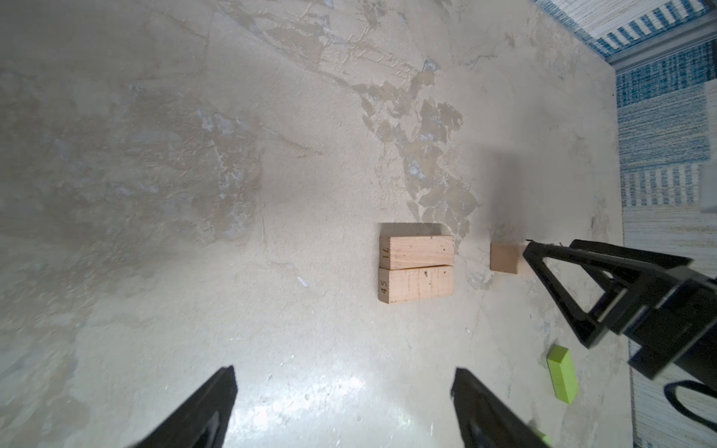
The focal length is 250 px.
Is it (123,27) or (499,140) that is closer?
(123,27)

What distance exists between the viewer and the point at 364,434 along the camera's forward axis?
0.650ft

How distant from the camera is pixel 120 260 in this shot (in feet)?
0.437

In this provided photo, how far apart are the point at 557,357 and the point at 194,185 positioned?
0.451 meters

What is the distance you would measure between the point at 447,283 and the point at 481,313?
0.268 ft

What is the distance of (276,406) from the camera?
0.549 ft

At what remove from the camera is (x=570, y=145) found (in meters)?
0.392

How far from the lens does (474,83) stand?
28.3cm

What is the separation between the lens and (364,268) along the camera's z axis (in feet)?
0.669

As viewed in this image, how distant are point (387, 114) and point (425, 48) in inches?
3.37

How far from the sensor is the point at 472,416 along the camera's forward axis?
7.8 cm

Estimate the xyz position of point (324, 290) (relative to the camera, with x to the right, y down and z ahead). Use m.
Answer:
(-0.015, 0.051, 0.187)

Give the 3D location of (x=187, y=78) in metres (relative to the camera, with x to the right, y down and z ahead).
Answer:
(-0.094, -0.077, 0.151)

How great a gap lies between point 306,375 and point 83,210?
159mm

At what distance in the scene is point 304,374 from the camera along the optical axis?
6.98 inches

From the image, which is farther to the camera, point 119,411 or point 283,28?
point 283,28

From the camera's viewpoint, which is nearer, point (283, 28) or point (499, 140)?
point (283, 28)

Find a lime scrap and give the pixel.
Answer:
(546, 439)
